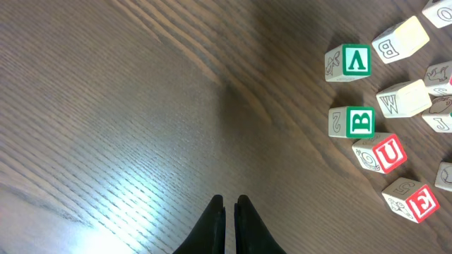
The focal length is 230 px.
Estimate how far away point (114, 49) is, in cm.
21.7
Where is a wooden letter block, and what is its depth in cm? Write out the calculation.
Pixel: (408, 196)
Edge pixels: (394, 212), (428, 186)
Apparent size = √((428 − 394)² + (212 − 186)²) = 43 px
Real size ≈ 4.4 cm
Distance = focal length × real size ÷ apparent size = 230 × 4.4 ÷ 43 = 23.5 cm
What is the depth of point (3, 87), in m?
0.204
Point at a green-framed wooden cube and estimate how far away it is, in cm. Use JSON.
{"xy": [349, 58], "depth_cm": 21.6}
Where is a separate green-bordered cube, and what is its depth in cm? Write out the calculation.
Pixel: (360, 124)
Edge pixels: (360, 106), (360, 137)
Apparent size = 137 − 106 = 31 px
Real size ≈ 3.0 cm
Distance = focal length × real size ÷ apparent size = 230 × 3.0 ÷ 31 = 22.3 cm
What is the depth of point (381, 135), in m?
0.232
